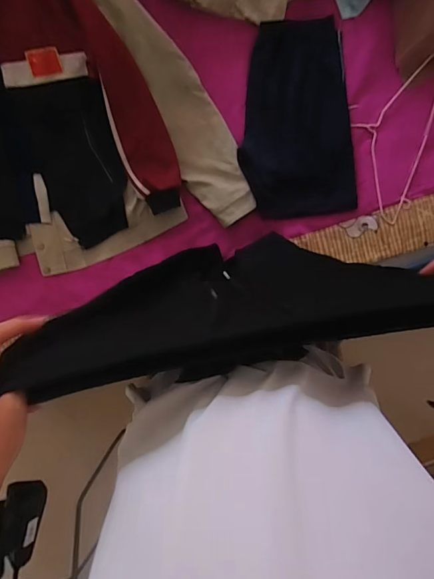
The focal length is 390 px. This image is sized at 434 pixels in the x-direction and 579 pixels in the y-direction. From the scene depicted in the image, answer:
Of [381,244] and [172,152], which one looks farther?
[381,244]

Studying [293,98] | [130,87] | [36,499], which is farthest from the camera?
[293,98]

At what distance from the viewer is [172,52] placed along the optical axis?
2.805 feet

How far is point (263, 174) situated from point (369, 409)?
71.2 cm

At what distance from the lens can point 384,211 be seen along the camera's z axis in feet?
3.303

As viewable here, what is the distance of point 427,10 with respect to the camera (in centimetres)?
90.6

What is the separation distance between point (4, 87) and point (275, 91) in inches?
23.22

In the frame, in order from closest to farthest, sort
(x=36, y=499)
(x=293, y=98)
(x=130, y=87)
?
(x=36, y=499), (x=130, y=87), (x=293, y=98)

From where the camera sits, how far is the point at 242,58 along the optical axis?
37.18 inches

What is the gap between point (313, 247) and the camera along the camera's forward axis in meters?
1.004

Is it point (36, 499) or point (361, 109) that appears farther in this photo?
point (361, 109)

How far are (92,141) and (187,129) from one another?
0.219 metres

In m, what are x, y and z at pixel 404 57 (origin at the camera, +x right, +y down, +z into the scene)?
(0.454, -0.563, 0.951)

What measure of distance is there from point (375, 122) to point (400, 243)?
1.029ft

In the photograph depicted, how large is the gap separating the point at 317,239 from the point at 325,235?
0.024m

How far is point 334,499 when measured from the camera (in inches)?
11.31

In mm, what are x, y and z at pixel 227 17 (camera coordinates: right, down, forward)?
(24, -641, 924)

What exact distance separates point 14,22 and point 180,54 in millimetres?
325

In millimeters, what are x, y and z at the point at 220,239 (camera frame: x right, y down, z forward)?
(9, -128, 996)

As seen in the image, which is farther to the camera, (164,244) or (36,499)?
(164,244)

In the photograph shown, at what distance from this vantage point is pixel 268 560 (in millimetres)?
277

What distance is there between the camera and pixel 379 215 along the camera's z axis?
1.003 metres

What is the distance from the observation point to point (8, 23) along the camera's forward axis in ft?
2.474
